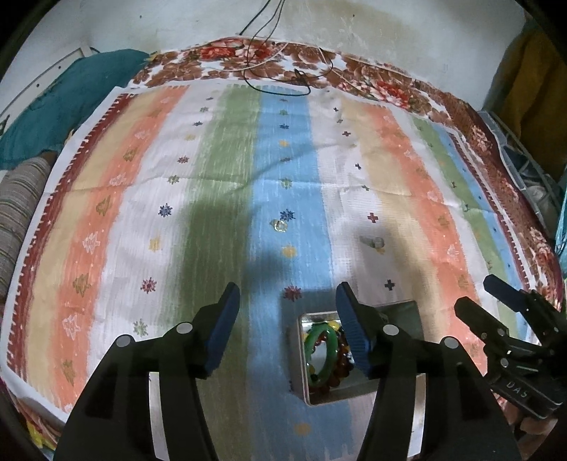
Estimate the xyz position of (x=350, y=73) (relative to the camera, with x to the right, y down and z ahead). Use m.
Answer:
(0.240, -0.610, 0.636)

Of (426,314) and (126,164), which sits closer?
(426,314)

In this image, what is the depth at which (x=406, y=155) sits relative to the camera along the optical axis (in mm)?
468

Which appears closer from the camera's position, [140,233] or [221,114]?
[140,233]

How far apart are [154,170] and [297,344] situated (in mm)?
358

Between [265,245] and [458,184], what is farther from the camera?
[458,184]

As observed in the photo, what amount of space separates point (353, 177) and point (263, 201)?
0.573ft

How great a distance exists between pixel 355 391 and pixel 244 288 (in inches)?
7.05

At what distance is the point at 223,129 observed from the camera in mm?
403

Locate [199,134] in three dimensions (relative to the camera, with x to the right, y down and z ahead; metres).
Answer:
(-0.180, -0.203, 0.387)

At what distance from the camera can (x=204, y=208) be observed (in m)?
0.306

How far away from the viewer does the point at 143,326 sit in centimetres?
20.5

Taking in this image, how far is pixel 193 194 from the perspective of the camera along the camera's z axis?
0.315 m

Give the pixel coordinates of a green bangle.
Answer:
(321, 349)

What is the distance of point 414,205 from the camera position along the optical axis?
37.9cm

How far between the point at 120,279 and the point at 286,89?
61.4 cm

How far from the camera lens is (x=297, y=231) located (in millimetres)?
314

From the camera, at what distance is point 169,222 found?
28.4 centimetres
